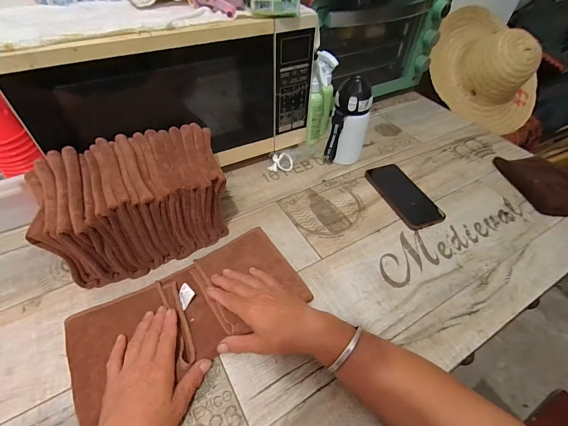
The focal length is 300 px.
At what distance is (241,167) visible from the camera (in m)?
0.610

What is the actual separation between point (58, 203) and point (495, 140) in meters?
0.860

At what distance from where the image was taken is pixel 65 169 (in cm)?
39.3

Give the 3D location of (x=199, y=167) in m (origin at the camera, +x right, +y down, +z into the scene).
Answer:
(-0.117, -0.064, 0.414)

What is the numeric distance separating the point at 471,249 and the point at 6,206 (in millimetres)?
844

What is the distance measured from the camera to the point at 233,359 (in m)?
0.376

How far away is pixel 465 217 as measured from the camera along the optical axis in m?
0.546

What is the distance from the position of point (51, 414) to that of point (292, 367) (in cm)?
27.5

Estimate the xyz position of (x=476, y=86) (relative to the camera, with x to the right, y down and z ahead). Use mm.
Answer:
(538, -354, 834)

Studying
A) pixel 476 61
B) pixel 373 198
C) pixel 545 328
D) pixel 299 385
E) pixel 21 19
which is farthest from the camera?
pixel 545 328

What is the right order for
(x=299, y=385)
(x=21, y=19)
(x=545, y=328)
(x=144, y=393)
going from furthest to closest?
1. (x=545, y=328)
2. (x=21, y=19)
3. (x=299, y=385)
4. (x=144, y=393)

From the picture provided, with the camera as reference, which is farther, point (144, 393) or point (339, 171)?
point (339, 171)

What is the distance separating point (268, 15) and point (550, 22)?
4.290 feet

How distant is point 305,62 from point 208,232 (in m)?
0.339

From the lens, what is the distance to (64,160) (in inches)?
15.85

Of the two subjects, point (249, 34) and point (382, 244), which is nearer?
point (249, 34)

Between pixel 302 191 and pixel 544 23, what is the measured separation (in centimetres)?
130.0

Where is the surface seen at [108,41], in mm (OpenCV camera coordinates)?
(-218, -214, 371)

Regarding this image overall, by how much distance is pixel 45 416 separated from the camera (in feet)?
1.086

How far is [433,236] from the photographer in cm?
51.1

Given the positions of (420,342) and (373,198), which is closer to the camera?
(420,342)

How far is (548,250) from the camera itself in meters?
0.488

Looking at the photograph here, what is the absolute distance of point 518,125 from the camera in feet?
2.869
